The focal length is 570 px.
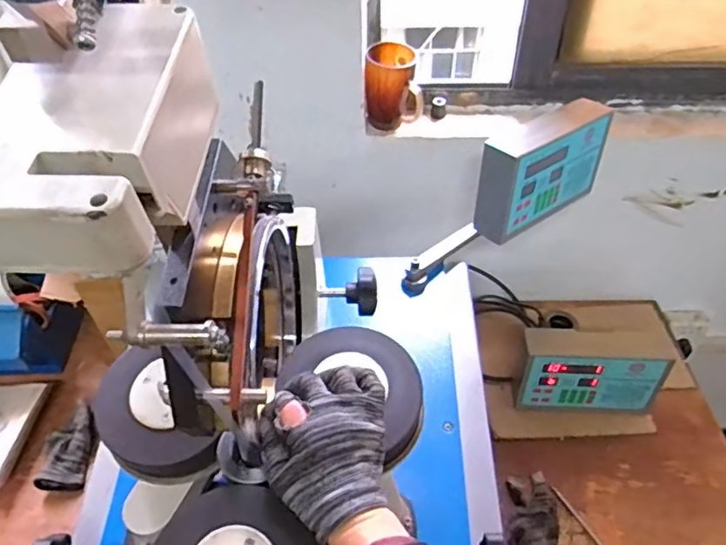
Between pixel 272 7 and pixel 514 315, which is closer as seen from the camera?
pixel 272 7

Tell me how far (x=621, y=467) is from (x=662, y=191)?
1.555ft

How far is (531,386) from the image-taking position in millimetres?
945

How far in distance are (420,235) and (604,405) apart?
1.402ft

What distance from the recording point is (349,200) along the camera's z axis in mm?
1022

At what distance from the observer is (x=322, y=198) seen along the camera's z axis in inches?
40.17

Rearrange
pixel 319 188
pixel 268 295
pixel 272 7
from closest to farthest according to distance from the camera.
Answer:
pixel 268 295 < pixel 272 7 < pixel 319 188

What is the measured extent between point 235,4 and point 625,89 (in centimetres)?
63.8

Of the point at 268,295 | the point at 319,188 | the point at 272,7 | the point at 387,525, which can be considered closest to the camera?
the point at 387,525

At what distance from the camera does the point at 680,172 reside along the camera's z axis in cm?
97.9

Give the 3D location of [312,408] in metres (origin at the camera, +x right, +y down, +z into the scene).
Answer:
(-0.040, 0.107, 0.449)

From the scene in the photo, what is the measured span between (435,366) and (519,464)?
0.897ft

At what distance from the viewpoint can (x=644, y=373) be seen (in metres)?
0.903

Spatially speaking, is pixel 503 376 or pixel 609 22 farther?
pixel 503 376

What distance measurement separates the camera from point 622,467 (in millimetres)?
911

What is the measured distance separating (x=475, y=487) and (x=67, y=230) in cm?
60.8

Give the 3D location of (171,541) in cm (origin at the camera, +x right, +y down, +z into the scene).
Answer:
(-14.8, 20.8, 44.1)

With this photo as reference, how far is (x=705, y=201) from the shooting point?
3.283 feet

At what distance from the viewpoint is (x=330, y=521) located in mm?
422

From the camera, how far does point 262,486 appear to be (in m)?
0.464

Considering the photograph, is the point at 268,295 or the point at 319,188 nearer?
the point at 268,295

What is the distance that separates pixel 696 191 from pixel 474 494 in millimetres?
681

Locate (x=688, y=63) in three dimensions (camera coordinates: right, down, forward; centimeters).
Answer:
(52.9, -34.1, 93.2)
